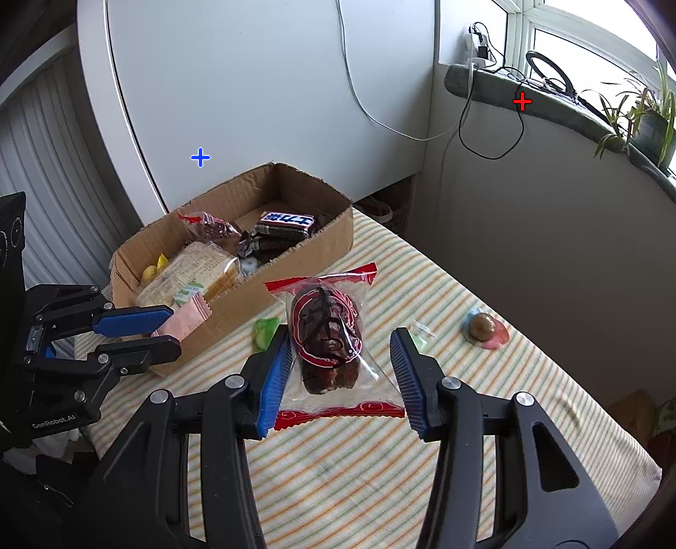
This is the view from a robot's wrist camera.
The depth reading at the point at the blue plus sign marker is 30.5 centimetres.
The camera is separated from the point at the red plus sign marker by 34.8 centimetres.
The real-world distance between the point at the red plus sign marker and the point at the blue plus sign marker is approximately 59.7 centimetres.
